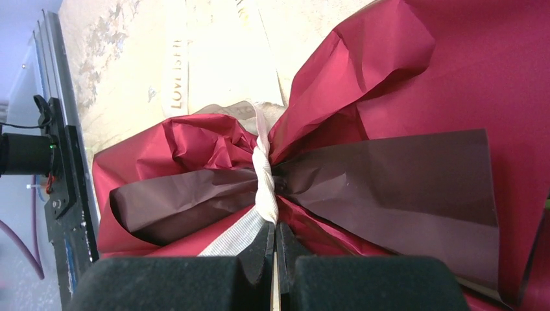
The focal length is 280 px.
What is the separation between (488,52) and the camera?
0.127m

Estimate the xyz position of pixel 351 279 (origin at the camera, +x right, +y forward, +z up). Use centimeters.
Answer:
(0.8, 3.2, -1.4)

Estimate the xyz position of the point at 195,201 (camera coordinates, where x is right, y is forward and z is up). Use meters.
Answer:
(-0.049, 0.165, -0.025)

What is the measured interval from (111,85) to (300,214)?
34.9 centimetres

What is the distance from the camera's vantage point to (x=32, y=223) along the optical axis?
499mm

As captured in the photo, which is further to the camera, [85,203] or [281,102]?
[85,203]

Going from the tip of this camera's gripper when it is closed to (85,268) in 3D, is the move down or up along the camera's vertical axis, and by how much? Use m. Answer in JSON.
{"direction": "down", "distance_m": 0.116}

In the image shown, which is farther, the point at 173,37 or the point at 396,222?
the point at 173,37

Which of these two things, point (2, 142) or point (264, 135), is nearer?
point (264, 135)

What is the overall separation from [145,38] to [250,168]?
253 millimetres

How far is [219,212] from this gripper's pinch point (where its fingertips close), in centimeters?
4.3

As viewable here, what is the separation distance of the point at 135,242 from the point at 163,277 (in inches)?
6.84

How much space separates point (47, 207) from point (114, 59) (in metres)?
0.291

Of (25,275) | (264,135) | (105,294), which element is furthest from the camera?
(25,275)

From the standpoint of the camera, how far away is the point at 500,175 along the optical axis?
0.129 meters

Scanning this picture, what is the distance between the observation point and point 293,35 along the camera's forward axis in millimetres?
204

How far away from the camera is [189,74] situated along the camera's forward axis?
27.4cm

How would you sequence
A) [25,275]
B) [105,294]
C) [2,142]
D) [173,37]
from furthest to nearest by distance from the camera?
[25,275] > [2,142] > [173,37] > [105,294]

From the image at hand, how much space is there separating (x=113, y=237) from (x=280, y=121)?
134 millimetres

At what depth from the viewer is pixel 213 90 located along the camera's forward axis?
0.252 meters

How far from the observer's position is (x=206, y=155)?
0.630 feet

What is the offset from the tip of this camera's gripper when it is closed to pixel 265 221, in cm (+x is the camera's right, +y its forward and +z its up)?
(-0.5, 0.4, 0.3)

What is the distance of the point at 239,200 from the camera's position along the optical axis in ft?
0.564

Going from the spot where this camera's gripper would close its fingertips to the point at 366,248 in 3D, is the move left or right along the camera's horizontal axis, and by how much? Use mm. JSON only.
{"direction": "right", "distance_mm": 42}

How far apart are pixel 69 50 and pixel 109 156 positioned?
39.0 centimetres

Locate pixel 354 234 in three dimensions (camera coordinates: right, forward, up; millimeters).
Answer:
(36, 134, -36)

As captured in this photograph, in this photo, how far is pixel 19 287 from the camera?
1.782ft
